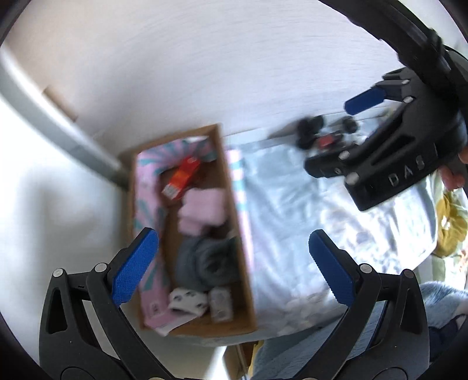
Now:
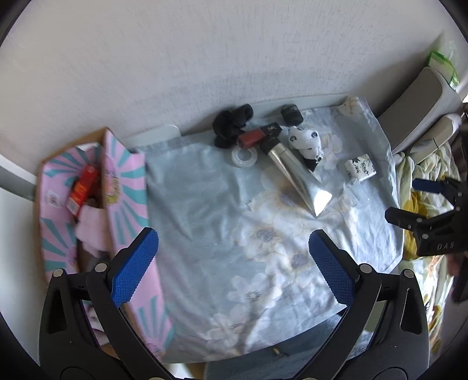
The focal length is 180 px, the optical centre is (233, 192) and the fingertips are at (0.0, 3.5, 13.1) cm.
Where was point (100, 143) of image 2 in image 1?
[210, 137]
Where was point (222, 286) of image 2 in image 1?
[305, 259]
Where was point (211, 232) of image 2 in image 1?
[298, 213]
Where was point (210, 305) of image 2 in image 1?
[294, 276]
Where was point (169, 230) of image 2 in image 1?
[264, 212]
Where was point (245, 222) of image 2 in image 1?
[324, 205]
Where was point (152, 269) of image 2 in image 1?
[248, 245]
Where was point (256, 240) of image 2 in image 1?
[331, 220]
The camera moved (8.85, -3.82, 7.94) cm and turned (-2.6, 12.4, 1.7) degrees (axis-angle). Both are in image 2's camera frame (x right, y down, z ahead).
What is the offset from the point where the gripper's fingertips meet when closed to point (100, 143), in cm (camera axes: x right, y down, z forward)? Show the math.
Same point in image 1: (210, 137)
Lens distortion: too large to triangulate
Depth by eye ≈ 21.9 cm
Right of the camera ≈ -21.0 cm
Down from the camera ≈ -7.8 cm
From the fingertips = (right, down, depth) - fingertips = (-21.0, -7.8, 21.9) - (0.0, 3.5, 13.1) = (-21.0, -11.3, 8.8) cm
Between the fingers? no
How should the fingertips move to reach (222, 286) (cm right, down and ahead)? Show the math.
Same point in image 1: (305, 259)
Lens distortion: too large to triangulate
Depth by eye ≈ 25.5 cm
Right of the camera ≈ -1.7 cm
Down from the camera ≈ 14.7 cm
From the fingertips = (right, down, depth) - fingertips = (-1.7, 14.7, 25.5) - (0.0, 3.5, 13.1) = (-1.7, 11.2, 12.4) cm
Between the fingers? no
